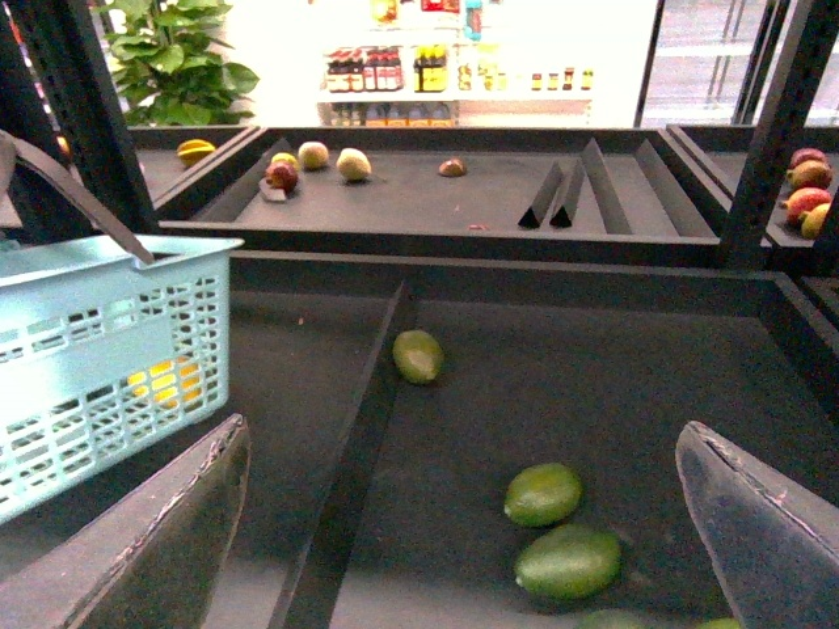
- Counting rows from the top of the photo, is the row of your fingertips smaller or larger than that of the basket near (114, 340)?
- Larger.
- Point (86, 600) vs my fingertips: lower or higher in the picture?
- Lower.
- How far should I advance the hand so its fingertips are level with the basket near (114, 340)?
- 305 millimeters.
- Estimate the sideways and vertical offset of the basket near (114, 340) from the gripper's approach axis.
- Left 274 millimeters, down 171 millimeters.
